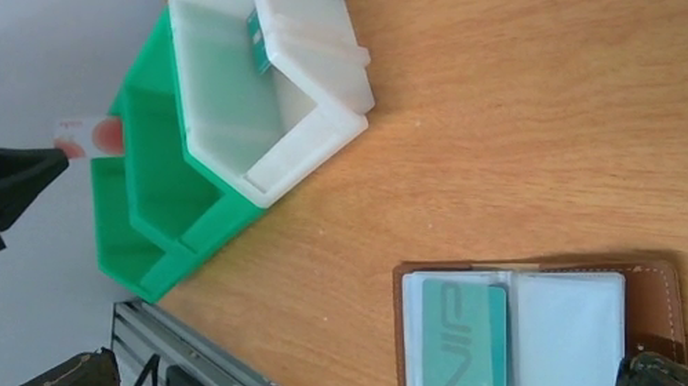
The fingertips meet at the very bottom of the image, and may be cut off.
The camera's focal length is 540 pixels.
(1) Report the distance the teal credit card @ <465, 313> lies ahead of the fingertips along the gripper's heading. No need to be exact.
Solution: 15 cm
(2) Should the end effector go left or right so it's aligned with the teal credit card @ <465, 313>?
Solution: right
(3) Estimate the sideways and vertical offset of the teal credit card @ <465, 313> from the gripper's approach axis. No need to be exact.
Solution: 5 cm to the right, 10 cm down
